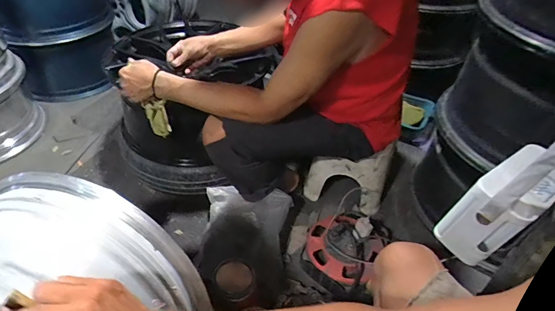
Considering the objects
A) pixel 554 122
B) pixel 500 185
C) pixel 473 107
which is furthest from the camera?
pixel 473 107

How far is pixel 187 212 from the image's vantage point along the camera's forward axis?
1.103m

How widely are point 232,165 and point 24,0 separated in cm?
108.3

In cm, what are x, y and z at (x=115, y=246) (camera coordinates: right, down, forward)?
(-22.0, 12.3, 47.5)

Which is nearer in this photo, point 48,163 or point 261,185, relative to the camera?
point 261,185

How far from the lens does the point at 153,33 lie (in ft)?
3.984

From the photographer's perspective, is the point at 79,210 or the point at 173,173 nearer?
the point at 79,210

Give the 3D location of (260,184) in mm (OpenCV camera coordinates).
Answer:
(-48, 79, 977)

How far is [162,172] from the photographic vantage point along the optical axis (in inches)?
42.45

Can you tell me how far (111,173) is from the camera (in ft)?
3.870

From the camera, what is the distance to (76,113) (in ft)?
4.572

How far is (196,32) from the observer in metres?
1.202

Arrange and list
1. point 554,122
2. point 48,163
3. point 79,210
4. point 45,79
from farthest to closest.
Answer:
point 45,79
point 48,163
point 554,122
point 79,210

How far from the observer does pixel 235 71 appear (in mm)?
1056

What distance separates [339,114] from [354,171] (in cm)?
24.4

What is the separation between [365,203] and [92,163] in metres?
0.936

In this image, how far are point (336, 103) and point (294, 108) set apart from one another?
0.324ft

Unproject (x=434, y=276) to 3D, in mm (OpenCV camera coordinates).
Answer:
(236, 184, 568)

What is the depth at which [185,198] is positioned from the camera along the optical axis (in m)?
1.104

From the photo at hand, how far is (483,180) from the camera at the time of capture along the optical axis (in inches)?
25.06

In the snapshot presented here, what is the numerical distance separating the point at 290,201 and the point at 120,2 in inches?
50.30

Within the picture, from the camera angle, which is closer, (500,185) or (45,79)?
(500,185)

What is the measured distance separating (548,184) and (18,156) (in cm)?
161.7
